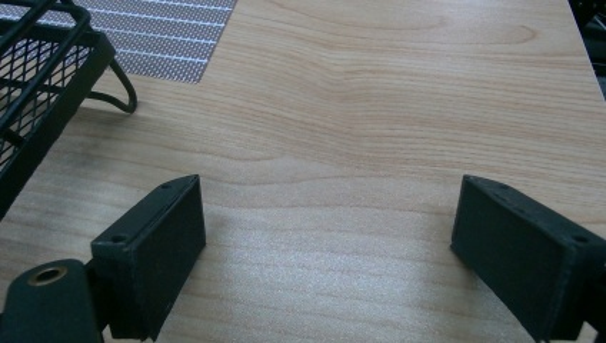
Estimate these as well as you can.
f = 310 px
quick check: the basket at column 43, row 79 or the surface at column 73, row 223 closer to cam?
Closer: the basket at column 43, row 79

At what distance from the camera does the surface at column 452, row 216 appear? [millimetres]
The surface at column 452, row 216 sits about 106 mm away.

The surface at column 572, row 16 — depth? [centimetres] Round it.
I'd say 16 cm.

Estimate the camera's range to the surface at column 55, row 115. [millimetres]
The surface at column 55, row 115 sits about 85 mm away.

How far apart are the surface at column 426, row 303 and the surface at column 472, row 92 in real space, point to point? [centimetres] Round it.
They're about 9 cm apart.

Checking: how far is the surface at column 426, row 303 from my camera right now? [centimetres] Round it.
That's 9 cm.

